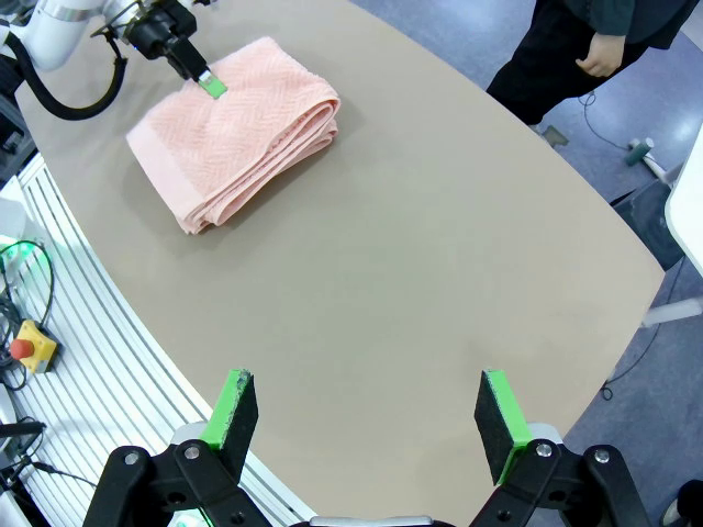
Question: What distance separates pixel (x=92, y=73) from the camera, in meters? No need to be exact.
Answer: about 0.59 meters

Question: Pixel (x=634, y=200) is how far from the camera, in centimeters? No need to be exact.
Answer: about 103 centimeters

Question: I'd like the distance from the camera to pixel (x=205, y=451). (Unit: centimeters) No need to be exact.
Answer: about 9 centimeters

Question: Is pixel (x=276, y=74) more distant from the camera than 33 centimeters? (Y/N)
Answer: Y

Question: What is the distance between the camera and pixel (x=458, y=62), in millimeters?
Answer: about 1633 millimeters

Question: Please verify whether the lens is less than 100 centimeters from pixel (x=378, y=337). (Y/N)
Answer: Y

